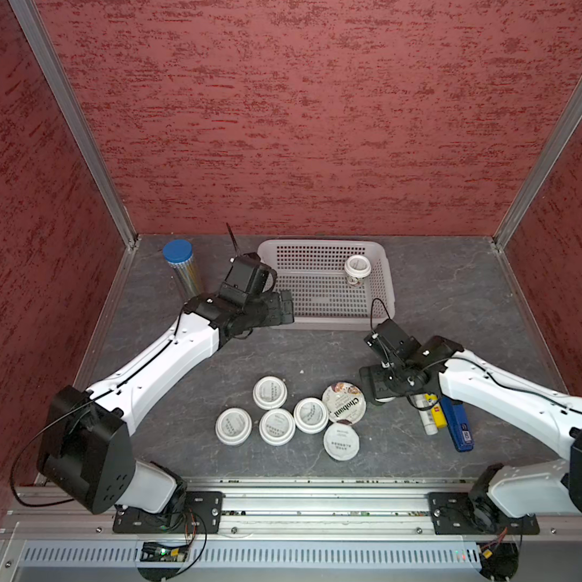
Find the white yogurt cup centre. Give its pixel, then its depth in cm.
(311, 414), 82.0 cm
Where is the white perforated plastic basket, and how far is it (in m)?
(314, 272), 1.130 m
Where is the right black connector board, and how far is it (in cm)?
(503, 559), 69.6 cm
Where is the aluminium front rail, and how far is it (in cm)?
(253, 512), 76.9 cm
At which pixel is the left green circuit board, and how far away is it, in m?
(150, 550), 0.730 m
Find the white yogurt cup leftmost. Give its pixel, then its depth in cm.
(234, 426), 80.1 cm
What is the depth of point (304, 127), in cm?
97.9
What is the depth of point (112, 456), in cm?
42.1
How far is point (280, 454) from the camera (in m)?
0.83
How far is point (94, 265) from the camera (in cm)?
107.0
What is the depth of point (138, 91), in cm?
90.8
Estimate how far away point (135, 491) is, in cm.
54.6
